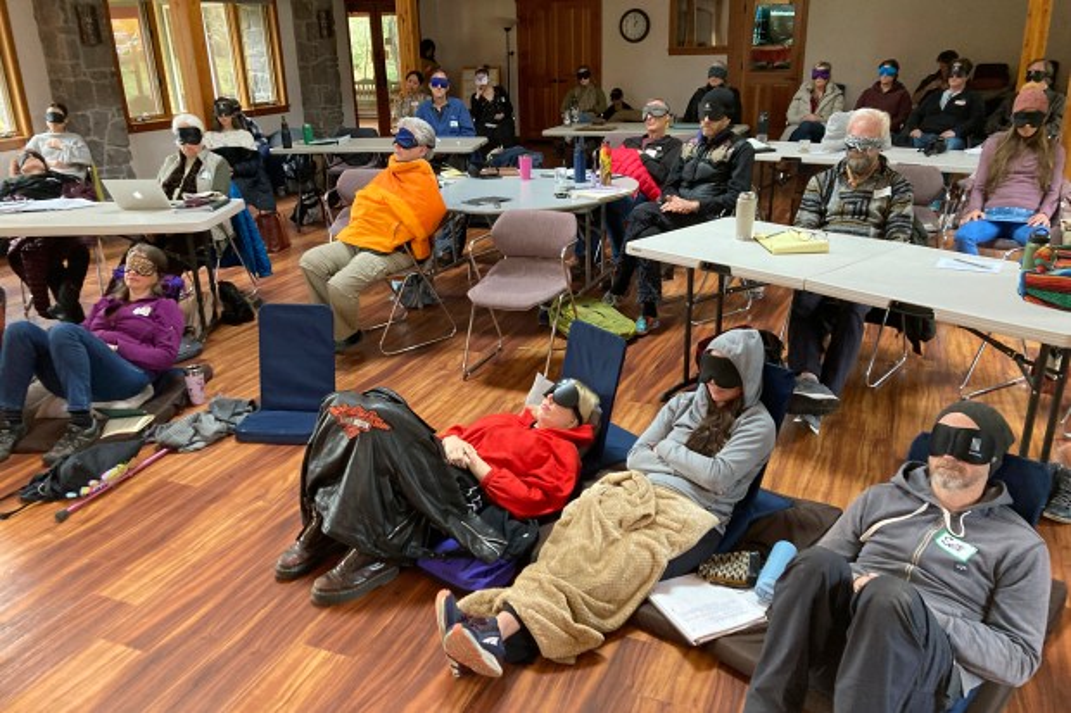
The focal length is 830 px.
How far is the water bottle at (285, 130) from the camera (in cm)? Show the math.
Edges: (283, 116), (287, 148)
True size ≈ 30.8 cm
Apparent size = √((287 − 283)² + (148 − 116)²) = 32 px
Depth = focal length × true size / apparent size = 830 × 30.8 / 32 = 798.9 cm
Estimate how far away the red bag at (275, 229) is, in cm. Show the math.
Edges: (264, 211), (281, 251)
True size ≈ 38.3 cm
Apparent size = √((281 − 264)² + (251 − 211)²) = 43 px
Depth = focal length × true size / apparent size = 830 × 38.3 / 43 = 739.3 cm
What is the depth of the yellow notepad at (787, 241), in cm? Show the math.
Edges: (757, 242), (828, 240)
True size ≈ 32.5 cm
Apparent size = √((828 − 757)² + (242 − 240)²) = 71 px
Depth = focal length × true size / apparent size = 830 × 32.5 / 71 = 379.9 cm
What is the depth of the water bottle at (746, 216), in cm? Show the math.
Edges: (747, 191), (743, 241)
True size ≈ 23.8 cm
Apparent size = √((747 − 743)² + (241 − 191)²) = 50 px
Depth = focal length × true size / apparent size = 830 × 23.8 / 50 = 395.1 cm
